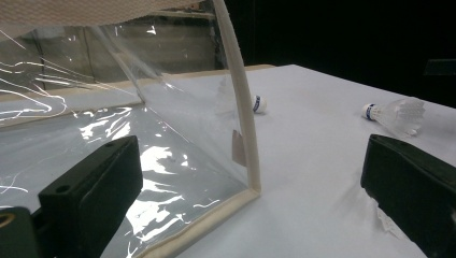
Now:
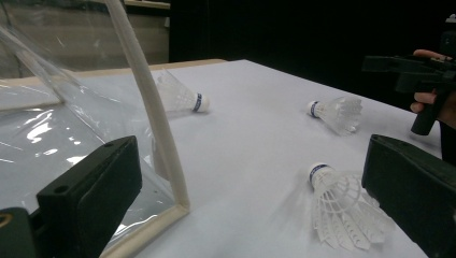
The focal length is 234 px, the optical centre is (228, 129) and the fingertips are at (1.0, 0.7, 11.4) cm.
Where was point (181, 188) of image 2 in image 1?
[256, 174]
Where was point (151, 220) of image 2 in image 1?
[230, 198]
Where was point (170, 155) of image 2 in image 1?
[251, 143]
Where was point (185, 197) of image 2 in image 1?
[258, 181]
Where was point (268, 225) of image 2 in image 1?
[332, 212]
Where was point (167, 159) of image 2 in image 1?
[248, 147]
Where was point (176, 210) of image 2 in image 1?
[250, 192]
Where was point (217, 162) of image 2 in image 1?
[279, 157]
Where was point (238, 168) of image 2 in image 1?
[298, 162]
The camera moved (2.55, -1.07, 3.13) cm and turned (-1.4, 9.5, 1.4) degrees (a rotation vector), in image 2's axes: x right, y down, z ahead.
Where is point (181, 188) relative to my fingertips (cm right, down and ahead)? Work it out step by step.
Same point in image 1: (256, 174)
Lens distortion: small
Without the rotation = (256, 174) rotated by (1.4, -9.5, -1.4) degrees = (218, 168)
Disparity in x = 218 − 181 = 37 px
Pixels from centre = 218 − 228 = -10 px
Depth = (focal length × move right − pixels from centre × move ahead) / disparity = (234 × 2.55 − (-10) × 3.13) / 37 = (596.7 − (-31.3)) / 37 = 628 / 37 = 17.0 cm
Right of the camera = (x − centre x) × depth / focal length = (181 − 228) × 17.0 / 234 = -3.4 cm
Down from the camera = (y − centre y) × depth / focal length = (188 − 129) × 17.0 / 234 = 4.3 cm
From the fingertips = (right, down, depth) − fingertips = (-3.4, 4.3, 17.0) − (1.0, 0.7, 11.4) = (-4.4, 3.6, 5.6) cm
Is that point where the fingertips would close? no
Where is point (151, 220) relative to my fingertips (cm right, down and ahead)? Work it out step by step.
Same point in image 1: (230, 198)
Lens distortion: small
Without the rotation = (230, 198) rotated by (1.4, -9.5, -1.4) degrees = (193, 193)
Disparity in x = 193 − 151 = 42 px
Pixels from centre = 193 − 228 = -35 px
Depth = (focal length × move right − pixels from centre × move ahead) / disparity = (234 × 2.55 − (-35) × 3.13) / 42 = (596.7 − (-109.55)) / 42 = 706.25 / 42 = 16.8 cm
Right of the camera = (x − centre x) × depth / focal length = (151 − 228) × 16.8 / 234 = -5.5 cm
Down from the camera = (y − centre y) × depth / focal length = (220 − 129) × 16.8 / 234 = 6.5 cm
From the fingertips = (right, down, depth) − fingertips = (-5.5, 6.5, 16.8) − (1.0, 0.7, 11.4) = (-6.5, 5.8, 5.4) cm
Is that point where the fingertips would close? no
